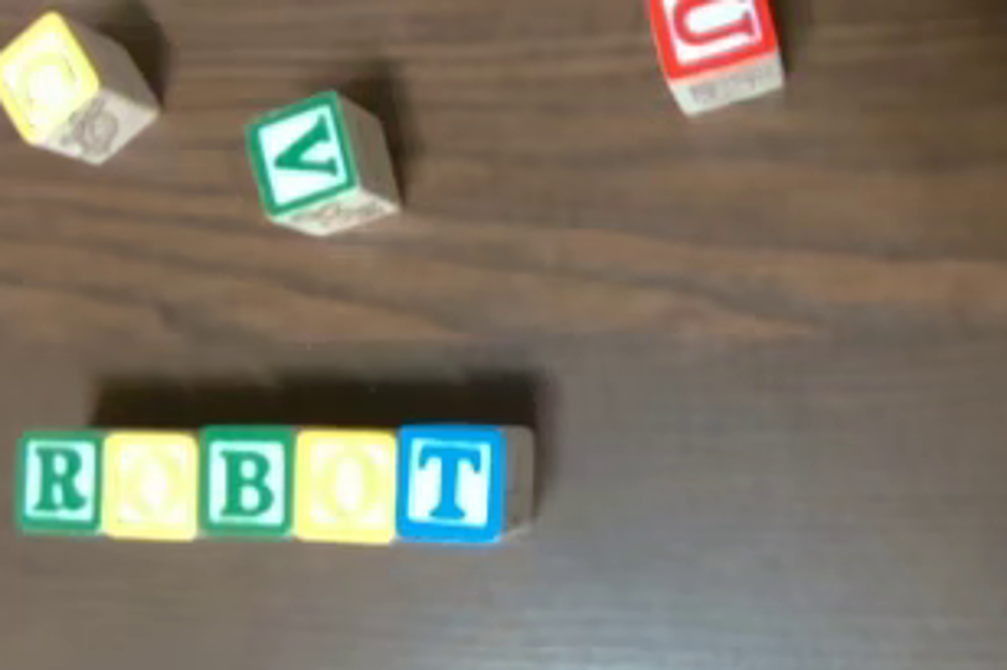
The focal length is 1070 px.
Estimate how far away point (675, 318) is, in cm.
30.5
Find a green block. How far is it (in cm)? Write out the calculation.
Position in the image: (57, 452)
Opposite edges: (60, 433), (60, 534)
Size in pixels = 534 - 433 = 101 px
True size ~ 3.0 cm
Depth = focal length * true size / size in pixels = 1070 * 3.0 / 101 = 31.8 cm
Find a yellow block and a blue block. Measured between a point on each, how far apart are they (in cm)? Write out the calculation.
Yellow block: pixel (341, 459), depth ~ 29.2 cm
Blue block: pixel (449, 462), depth ~ 28.6 cm
Gap across the image ~ 3.1 cm
Depth gap = 29.2 - 28.6 = 0.6 cm
Straight-line distance = sqrt(gap across the image**2 + depth gap**2) = sqrt(3.1**2 + 0.6**2) = 3.2 cm
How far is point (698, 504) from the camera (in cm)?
30.3
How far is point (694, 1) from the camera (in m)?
0.275
